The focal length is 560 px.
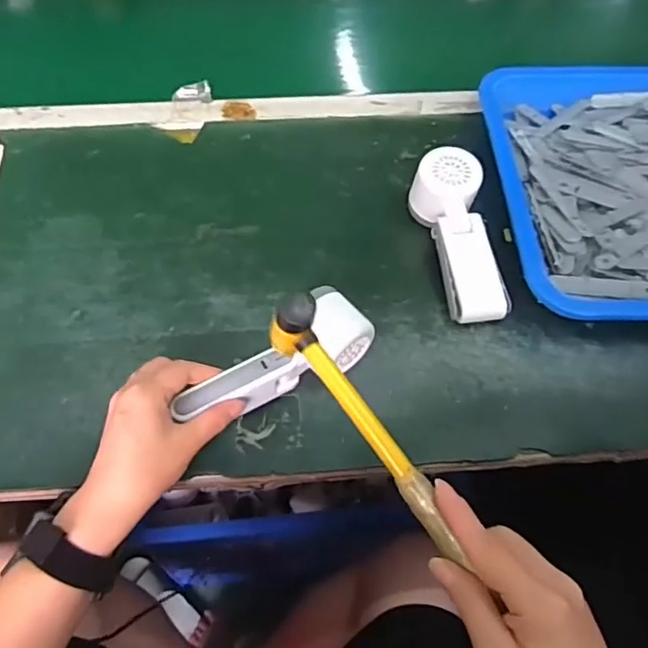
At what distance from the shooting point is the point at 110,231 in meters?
0.543

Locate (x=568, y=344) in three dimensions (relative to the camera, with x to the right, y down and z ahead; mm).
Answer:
(210, 19, 505)

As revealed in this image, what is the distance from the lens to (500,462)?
0.437m

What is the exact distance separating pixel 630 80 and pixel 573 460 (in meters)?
0.480

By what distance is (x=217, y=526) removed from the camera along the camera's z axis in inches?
29.67

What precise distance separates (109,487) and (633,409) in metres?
0.408

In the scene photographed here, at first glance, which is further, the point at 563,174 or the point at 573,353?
the point at 563,174

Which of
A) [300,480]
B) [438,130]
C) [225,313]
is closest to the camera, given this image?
[300,480]

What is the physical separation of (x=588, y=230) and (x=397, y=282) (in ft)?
0.586

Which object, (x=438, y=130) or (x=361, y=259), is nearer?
(x=361, y=259)

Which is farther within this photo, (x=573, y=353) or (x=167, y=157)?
(x=167, y=157)

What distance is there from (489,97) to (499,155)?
0.091 meters

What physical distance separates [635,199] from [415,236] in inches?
7.94

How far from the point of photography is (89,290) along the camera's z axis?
0.501 meters

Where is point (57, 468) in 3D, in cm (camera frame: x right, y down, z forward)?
(-20.9, 11.3, 41.7)

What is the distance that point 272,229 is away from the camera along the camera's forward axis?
1.821ft

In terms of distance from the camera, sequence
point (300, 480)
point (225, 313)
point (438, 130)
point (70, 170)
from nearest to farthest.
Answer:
point (300, 480), point (225, 313), point (70, 170), point (438, 130)

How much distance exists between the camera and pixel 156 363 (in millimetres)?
400

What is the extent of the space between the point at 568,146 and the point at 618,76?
0.165 m

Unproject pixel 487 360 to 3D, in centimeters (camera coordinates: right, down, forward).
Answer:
(13.8, 3.2, 48.9)

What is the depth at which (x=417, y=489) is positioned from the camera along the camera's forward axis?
0.328m

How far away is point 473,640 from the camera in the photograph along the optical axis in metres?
0.293

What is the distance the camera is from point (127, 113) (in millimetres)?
623
